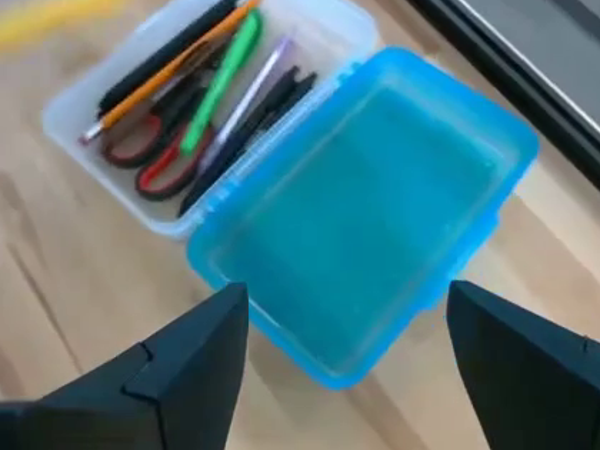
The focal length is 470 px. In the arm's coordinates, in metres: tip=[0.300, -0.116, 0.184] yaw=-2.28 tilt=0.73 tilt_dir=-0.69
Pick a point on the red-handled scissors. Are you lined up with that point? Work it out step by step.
Red-handled scissors: pixel (139, 156)
Going straight down, the gripper lands at: (339, 371)
Offset right in the image: about -0.138 m
Offset up in the image: about 0.142 m
Image right, in the arm's axes = (cos(yaw), sin(yaw)) = (cos(-2.28), sin(-2.28)) = (-0.651, -0.759)
Image up, in the arm's axes = (-sin(yaw), cos(yaw)) = (0.759, -0.651)
Move = offset right * image right + offset up * image up = -0.138 * (-0.651, -0.759) + 0.142 * (0.759, -0.651) = (0.198, 0.012) m
Target = tip + move = (0.300, -0.116) + (0.198, 0.012) = (0.498, -0.104) m
Distance to move = sqrt(0.198^2 + 0.012^2) = 0.198 m
Lined up (within 0.02 m)? 0.198 >= 0.02, so no
